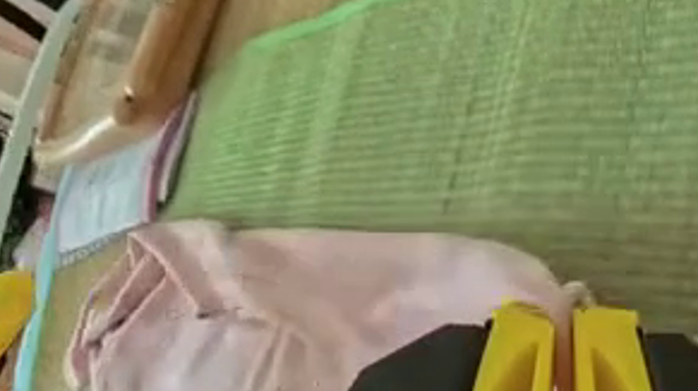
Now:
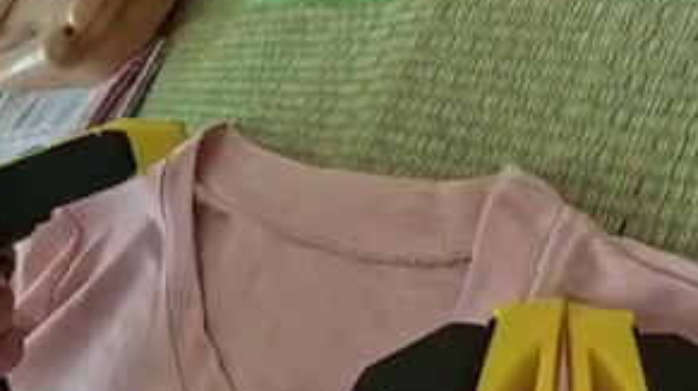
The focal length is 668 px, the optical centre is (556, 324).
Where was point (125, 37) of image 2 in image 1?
[167, 95]
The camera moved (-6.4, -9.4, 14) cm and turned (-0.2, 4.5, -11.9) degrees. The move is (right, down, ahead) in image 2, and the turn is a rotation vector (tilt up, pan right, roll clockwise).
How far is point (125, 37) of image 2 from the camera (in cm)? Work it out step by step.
In image 1: (167, 95)
Lens distortion: too large to triangulate
Estimated depth ~ 35.0 cm
